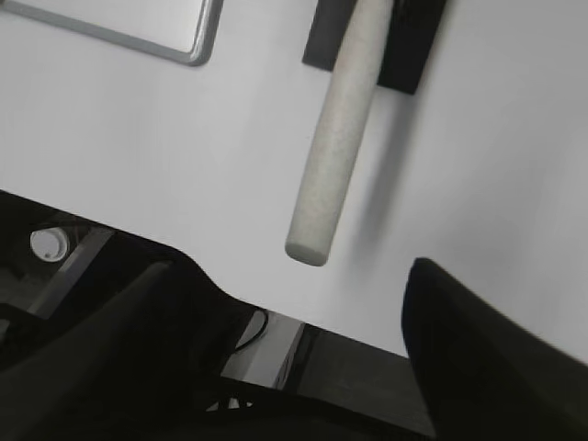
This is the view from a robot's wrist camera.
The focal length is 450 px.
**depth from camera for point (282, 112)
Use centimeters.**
Point (282, 112) lies at roughly 32.2 cm from the camera.

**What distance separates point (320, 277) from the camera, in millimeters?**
From where the picture was taken, point (320, 277) is about 345 mm away.

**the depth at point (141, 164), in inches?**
The z-distance from the camera to point (141, 164) is 13.5 in.

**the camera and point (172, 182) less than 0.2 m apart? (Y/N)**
N

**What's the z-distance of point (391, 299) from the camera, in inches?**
Point (391, 299) lies at roughly 13.5 in from the camera.

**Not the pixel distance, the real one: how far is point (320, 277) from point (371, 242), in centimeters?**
The actual distance between point (320, 277) and point (371, 242) is close to 4.8 cm.

